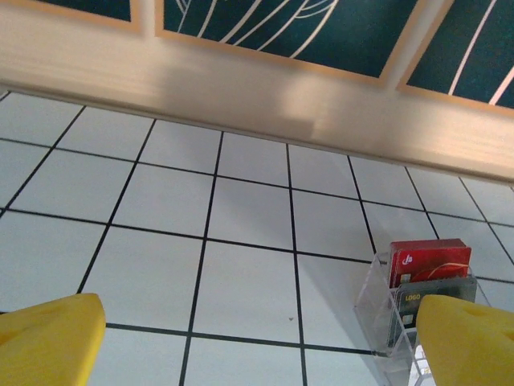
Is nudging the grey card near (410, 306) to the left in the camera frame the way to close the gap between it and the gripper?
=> yes
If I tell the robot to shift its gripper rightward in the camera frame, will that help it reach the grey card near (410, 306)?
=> yes
